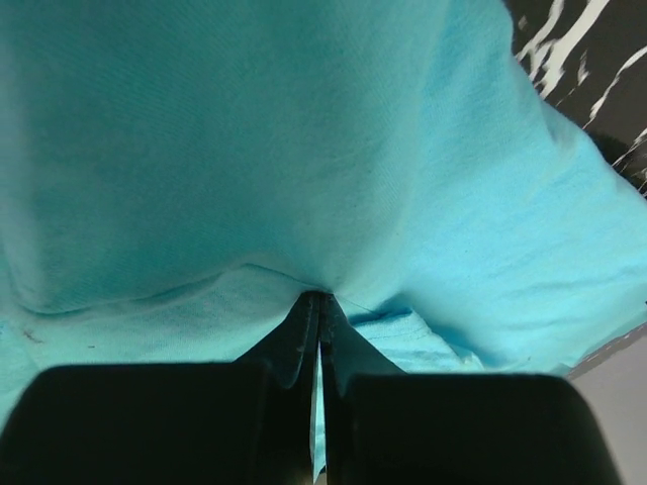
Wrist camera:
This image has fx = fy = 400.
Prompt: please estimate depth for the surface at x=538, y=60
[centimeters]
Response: Around 10.7 cm.

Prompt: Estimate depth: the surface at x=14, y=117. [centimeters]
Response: Around 7.7 cm.

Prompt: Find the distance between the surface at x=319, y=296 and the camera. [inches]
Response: Around 5.2 in.

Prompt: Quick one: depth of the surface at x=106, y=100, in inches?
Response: Around 3.2 in.

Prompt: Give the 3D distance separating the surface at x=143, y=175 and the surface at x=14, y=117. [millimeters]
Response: Around 26 mm.

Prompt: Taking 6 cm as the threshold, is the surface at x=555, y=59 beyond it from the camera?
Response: Yes.

